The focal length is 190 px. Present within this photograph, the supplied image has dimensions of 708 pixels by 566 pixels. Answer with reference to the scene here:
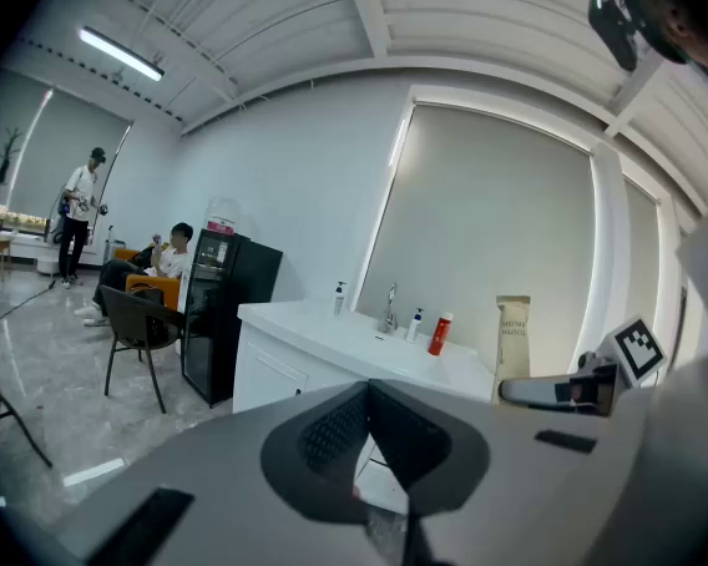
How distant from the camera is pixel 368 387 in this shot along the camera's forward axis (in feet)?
0.321

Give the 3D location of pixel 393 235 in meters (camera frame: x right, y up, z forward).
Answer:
(0.253, 0.315, 1.188)

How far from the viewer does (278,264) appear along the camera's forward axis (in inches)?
48.25

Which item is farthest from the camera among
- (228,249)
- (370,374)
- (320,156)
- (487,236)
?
(320,156)

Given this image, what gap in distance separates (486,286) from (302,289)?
115.0 centimetres

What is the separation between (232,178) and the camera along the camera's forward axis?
1.504m

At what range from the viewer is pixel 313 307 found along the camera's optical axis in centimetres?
107.4

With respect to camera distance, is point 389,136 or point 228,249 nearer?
point 228,249

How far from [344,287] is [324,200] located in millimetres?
600

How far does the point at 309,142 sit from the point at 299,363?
1.514 metres

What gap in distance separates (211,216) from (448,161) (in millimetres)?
1742

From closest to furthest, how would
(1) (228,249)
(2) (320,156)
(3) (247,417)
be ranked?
1. (3) (247,417)
2. (1) (228,249)
3. (2) (320,156)

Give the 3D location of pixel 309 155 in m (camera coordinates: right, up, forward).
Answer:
(-0.339, 0.949, 1.240)

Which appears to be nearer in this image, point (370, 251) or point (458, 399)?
point (458, 399)

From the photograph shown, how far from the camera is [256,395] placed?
0.655 metres

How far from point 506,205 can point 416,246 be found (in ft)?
2.274

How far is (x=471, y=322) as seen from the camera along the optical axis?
100.4 cm

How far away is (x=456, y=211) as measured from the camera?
1076 millimetres

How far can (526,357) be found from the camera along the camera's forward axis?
16.2 centimetres

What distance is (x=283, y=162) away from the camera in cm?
131.3

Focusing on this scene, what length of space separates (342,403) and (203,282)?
1267 millimetres

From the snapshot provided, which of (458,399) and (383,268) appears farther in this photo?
(383,268)

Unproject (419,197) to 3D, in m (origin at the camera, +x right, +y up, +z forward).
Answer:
(0.431, 0.576, 1.154)
